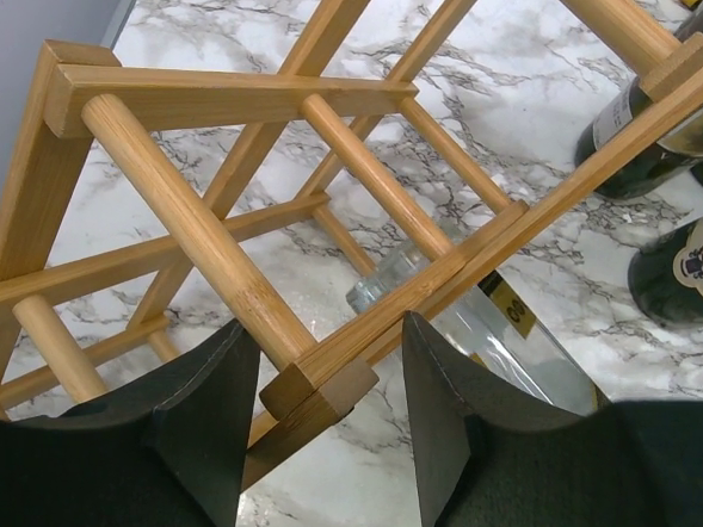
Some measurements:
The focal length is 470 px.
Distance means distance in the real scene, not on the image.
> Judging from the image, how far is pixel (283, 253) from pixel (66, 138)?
22.5 centimetres
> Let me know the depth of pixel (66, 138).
14.7 centimetres
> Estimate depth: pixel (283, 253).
36.6 centimetres
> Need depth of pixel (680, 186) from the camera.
39.4 centimetres
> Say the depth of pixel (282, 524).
32.0 centimetres
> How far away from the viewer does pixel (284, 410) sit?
12.4 centimetres
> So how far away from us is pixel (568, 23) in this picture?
43.0 centimetres
